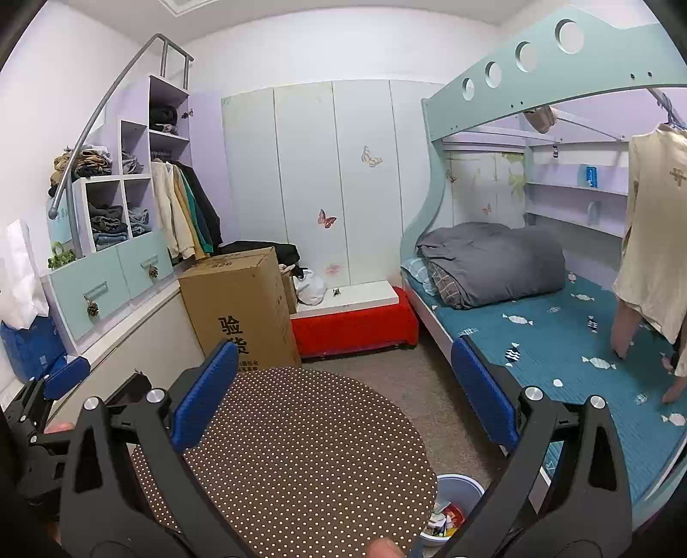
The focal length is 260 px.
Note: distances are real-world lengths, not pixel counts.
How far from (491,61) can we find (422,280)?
4.277 ft

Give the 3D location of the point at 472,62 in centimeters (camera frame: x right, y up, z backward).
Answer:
(101.4, 160.1, -145.5)

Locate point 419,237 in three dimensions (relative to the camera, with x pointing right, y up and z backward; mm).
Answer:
(520, 191, -1794)

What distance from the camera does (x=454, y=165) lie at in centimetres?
167.8

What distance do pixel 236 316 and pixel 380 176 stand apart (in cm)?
124.0

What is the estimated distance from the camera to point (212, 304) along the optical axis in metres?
1.103

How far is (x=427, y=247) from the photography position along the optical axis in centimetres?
165.7

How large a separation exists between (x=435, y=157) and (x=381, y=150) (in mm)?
376

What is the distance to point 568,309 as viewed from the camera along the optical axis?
1.016 m

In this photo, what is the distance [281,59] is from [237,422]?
79.34 inches

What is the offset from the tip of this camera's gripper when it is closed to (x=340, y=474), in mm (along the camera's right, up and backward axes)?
(-7, -285, -180)

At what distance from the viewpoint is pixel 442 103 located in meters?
1.262

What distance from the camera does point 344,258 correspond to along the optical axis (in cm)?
183.3

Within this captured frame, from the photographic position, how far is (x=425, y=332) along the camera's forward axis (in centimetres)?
179.4

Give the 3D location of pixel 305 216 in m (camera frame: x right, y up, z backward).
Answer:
(-0.262, 0.319, -1.732)

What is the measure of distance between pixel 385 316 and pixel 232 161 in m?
1.431

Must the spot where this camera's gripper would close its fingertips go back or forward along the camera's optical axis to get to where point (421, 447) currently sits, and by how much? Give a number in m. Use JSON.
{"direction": "forward", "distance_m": 0.208}

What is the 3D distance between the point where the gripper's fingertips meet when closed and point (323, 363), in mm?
1650

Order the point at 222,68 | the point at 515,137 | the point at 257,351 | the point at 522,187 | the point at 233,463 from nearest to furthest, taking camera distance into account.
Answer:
the point at 233,463 < the point at 257,351 < the point at 222,68 < the point at 515,137 < the point at 522,187

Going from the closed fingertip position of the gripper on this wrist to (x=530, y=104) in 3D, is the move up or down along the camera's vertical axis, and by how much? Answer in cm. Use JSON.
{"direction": "up", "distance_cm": 58.5}

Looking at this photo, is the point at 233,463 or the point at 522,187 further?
the point at 522,187

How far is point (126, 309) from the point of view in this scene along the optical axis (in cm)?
79.4

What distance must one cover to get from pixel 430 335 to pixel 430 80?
6.125 feet

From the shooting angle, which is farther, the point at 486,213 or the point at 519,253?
the point at 486,213

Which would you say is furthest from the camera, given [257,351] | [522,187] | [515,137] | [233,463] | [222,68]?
[522,187]

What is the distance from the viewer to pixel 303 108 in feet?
4.989

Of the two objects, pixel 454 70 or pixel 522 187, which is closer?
pixel 454 70
